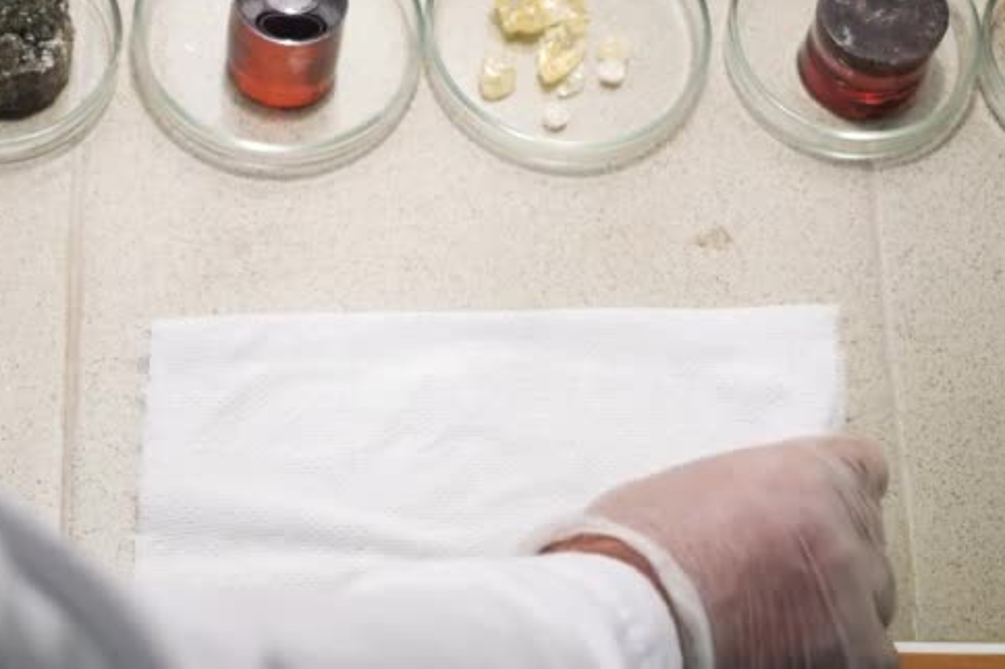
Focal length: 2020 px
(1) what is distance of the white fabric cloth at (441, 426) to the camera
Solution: approx. 66.1 cm
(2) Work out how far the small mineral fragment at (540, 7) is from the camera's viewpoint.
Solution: approx. 71.5 cm
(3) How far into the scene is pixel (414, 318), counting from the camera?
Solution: approx. 67.3 cm
